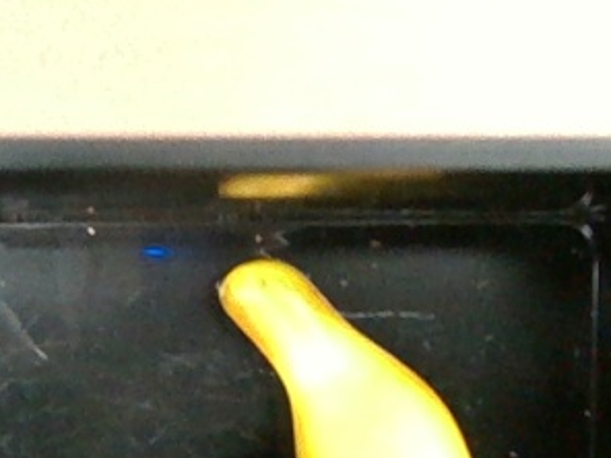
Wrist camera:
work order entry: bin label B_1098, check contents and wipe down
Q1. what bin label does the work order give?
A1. B_1098

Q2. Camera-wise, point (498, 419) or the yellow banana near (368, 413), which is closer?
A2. yellow banana near (368, 413)

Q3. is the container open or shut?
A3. it's open, since you can see right inside.

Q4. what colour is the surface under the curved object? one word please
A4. black

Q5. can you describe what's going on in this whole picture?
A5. a smooth, curved yellow object, maybe a banana, lies in a shiny black tray or box with scuffs and specks on it. there's a small blue glint off to the left, and a bright pale area fills the top beyond the grey edge.

